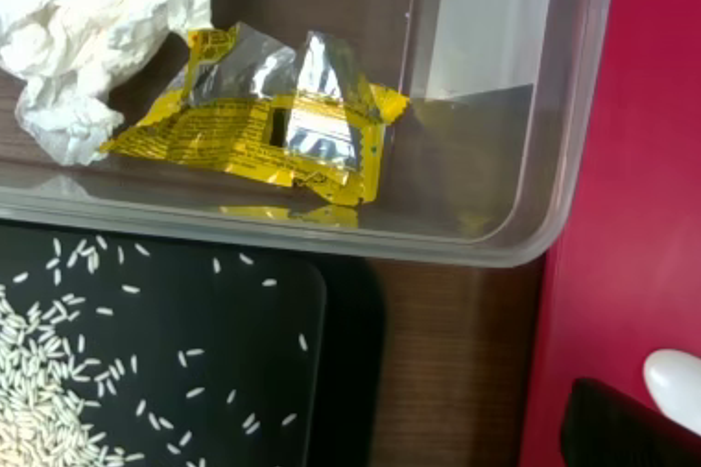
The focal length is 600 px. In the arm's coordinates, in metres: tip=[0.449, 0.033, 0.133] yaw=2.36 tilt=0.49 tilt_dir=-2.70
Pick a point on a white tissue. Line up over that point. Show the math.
White tissue: pixel (69, 26)
Going straight down, the gripper lands at: (211, 285)
Gap right in the image ≈ -0.048 m
Gap up in the image ≈ 0.089 m
Image right, in the arm's axes = (cos(yaw), sin(yaw)) = (cos(2.36), sin(2.36)) = (-0.710, 0.704)
Image up, in the arm's axes = (-sin(yaw), cos(yaw)) = (-0.704, -0.710)
Move = gap right × image right + gap up × image up = -0.048 × (-0.710, 0.704) + 0.089 × (-0.704, -0.710) = (-0.029, -0.097) m
New position = tip + move = (0.449, 0.033) + (-0.029, -0.097) = (0.420, -0.064) m
Length of the move = √((-0.029)² + (-0.097)²) = 0.101 m
Already lined up (within 0.02 m)? 0.101 ≥ 0.02, so no
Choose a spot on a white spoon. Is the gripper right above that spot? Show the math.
White spoon: pixel (689, 386)
Going straight down, the gripper lands at: (211, 285)
Gap right in the image ≈ 0.218 m
Gap up in the image ≈ -0.051 m
Image right, in the arm's axes = (cos(yaw), sin(yaw)) = (cos(2.36), sin(2.36)) = (-0.710, 0.704)
Image up, in the arm's axes = (-sin(yaw), cos(yaw)) = (-0.704, -0.710)
Move = gap right × image right + gap up × image up = 0.218 × (-0.710, 0.704) + (-0.051) × (-0.704, -0.710) = (-0.119, 0.190) m
New position = tip + move = (0.449, 0.033) + (-0.119, 0.190) = (0.330, 0.223) m
Length of the move = √((-0.119)² + 0.190²) = 0.224 m
Lined up (within 0.02 m)? 0.224 ≥ 0.02, so no
